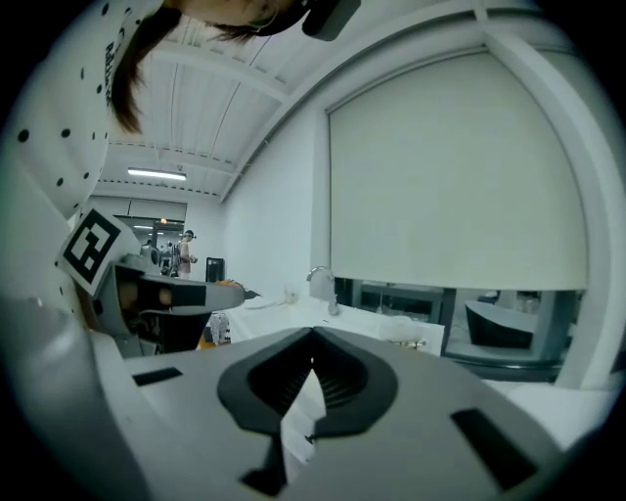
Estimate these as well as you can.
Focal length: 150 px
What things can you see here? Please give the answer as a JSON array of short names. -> ["gripper", "square marker", "faucet", "white counter", "window blind", "ceiling light", "person in the background", "polka-dot clothing"]
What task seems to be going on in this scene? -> Someone seems to be using a gripper device near a counter with a faucet, though the exact task isn't clear.
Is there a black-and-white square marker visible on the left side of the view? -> Yes, a black-and-white square marker is on the left.
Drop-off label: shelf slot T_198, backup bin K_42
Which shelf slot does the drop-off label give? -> The label gives shelf slot T_198.
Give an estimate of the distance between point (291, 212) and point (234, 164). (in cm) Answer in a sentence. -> Measured point to point, point (291, 212) and point (234, 164) are 221.4 cm apart.
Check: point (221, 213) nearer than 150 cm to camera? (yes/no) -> no
